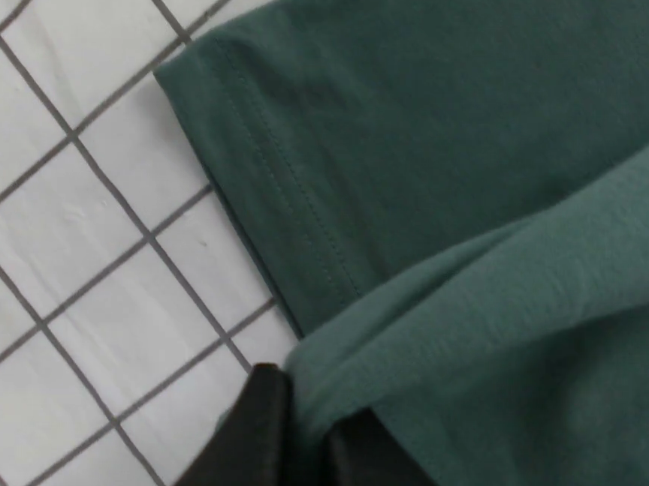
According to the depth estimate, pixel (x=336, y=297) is 202 mm from the camera.
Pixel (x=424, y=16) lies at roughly 189 mm from the camera.
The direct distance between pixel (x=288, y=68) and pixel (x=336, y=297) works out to 68 mm.
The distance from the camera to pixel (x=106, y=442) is 218 mm.
